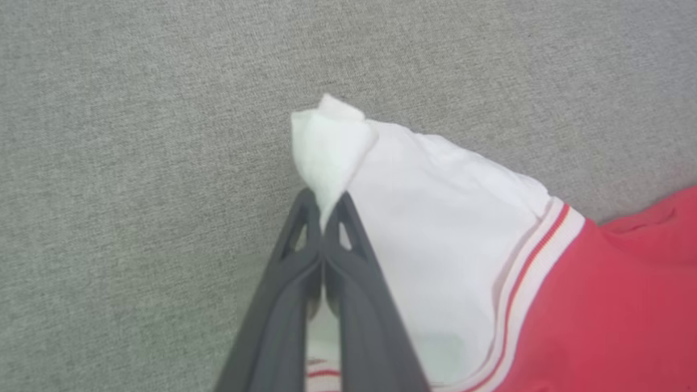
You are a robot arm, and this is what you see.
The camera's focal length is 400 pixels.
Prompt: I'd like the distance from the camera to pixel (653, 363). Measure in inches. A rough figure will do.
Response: 7 in

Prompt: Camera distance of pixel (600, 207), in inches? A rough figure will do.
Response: 8 in

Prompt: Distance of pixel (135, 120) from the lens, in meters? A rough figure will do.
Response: 0.17 m

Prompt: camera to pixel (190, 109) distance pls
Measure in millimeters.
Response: 178 mm

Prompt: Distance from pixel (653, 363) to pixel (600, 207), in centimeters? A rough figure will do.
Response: 7 cm

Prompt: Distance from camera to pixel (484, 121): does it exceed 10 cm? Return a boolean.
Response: true

